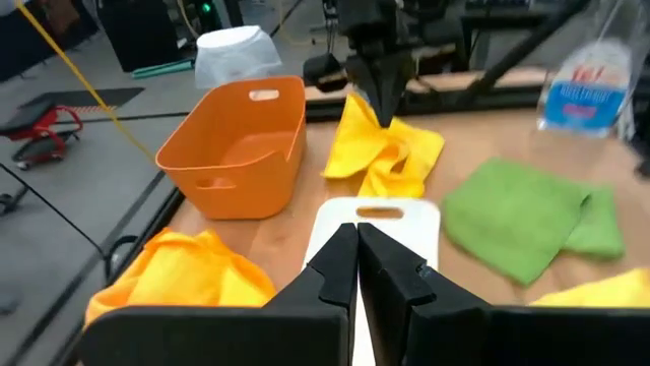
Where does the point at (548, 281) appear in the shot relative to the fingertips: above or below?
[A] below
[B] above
A
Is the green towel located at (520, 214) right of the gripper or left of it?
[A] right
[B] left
A
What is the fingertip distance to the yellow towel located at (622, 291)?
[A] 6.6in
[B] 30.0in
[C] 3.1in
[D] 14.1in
D
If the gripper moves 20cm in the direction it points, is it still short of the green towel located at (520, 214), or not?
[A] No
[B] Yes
B
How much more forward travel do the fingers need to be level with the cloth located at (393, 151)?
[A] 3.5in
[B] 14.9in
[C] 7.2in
B
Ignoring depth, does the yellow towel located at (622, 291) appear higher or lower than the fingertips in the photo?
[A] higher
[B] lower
B
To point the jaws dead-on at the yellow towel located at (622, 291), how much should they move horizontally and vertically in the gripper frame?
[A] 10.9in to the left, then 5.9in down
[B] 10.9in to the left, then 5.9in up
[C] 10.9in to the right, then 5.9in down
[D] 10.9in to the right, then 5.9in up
C
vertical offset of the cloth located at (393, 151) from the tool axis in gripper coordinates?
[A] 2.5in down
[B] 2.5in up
A
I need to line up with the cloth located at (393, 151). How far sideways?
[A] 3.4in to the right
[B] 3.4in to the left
A
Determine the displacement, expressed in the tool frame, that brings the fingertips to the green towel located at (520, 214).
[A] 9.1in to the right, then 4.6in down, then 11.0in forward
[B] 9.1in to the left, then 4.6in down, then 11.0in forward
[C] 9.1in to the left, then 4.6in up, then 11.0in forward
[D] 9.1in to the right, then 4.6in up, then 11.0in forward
A
